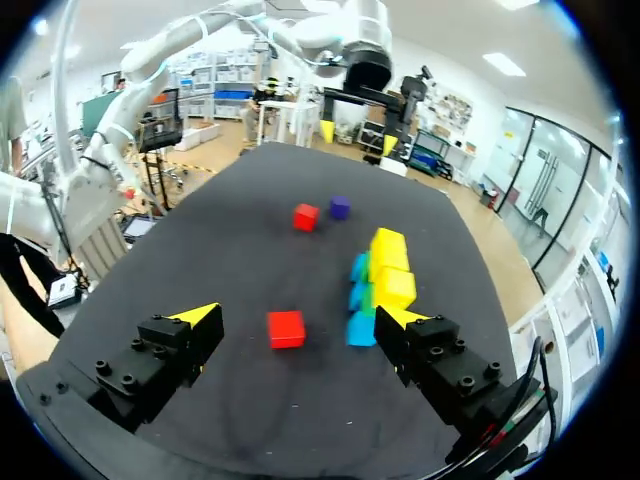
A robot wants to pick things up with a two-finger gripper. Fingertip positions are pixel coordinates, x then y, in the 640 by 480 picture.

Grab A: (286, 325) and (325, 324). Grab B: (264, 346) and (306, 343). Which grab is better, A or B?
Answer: B

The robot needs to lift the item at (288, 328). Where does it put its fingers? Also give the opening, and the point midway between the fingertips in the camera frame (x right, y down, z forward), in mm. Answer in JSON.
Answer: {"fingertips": [[258, 336], [308, 331]], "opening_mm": 53, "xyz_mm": [-23, 107, 203]}

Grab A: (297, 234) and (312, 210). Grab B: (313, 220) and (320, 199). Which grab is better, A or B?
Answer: A

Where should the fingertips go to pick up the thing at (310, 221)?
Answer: [[290, 216], [320, 226]]

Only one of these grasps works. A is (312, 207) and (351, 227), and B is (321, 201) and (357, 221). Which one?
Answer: B

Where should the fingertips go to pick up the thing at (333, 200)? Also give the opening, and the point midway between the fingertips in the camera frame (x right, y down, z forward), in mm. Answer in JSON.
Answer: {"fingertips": [[324, 209], [351, 212]], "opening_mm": 53, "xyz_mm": [61, -41, 399]}

